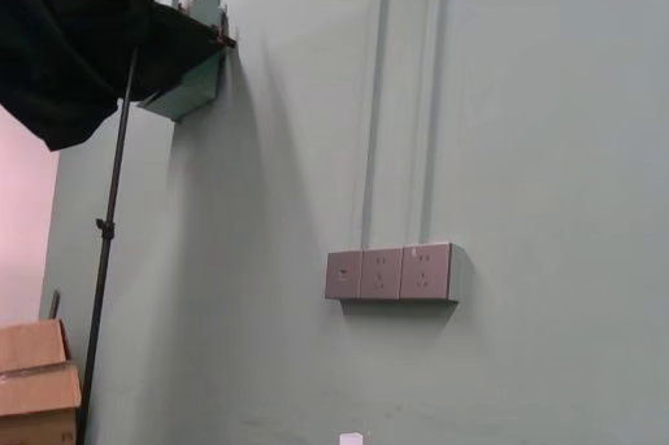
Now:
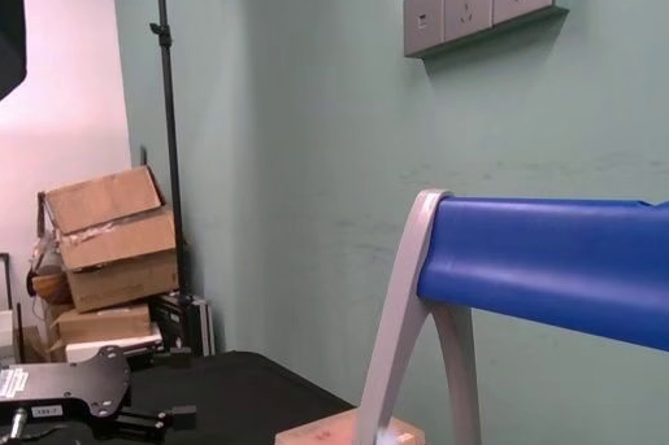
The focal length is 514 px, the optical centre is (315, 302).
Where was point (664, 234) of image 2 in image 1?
out of view
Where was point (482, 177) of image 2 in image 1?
[384, 415]
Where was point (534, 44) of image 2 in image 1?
[431, 318]
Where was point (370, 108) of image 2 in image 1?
[290, 327]
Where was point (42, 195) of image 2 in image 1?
out of view
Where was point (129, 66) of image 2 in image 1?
[59, 215]
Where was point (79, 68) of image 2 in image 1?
[8, 207]
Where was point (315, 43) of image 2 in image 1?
[246, 256]
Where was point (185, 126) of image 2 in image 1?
[106, 287]
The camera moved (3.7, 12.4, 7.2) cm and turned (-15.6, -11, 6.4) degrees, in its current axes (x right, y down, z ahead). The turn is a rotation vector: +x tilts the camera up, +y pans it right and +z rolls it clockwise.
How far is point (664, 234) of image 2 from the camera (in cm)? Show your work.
In image 1: out of view, so can't triangulate
Depth by eye ≈ 23.1 cm
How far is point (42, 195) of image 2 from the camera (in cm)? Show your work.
In image 1: out of view, so can't triangulate
Depth by eye ≈ 168.6 cm
